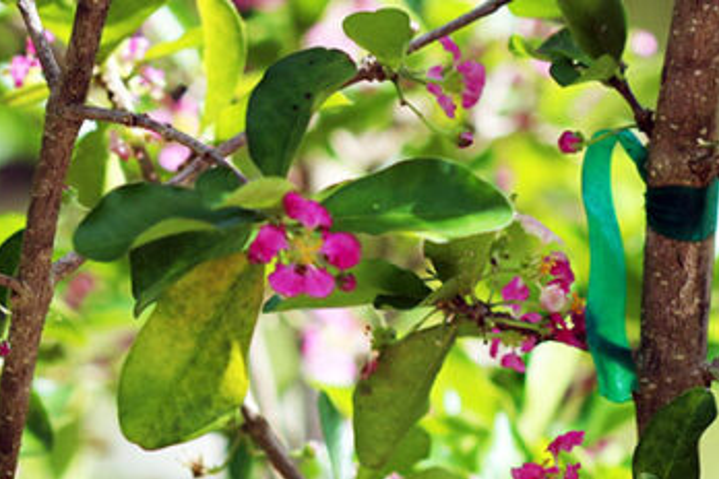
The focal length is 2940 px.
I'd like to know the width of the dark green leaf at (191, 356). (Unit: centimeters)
Approximately 2.9 cm.

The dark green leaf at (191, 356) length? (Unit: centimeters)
5.0 cm.

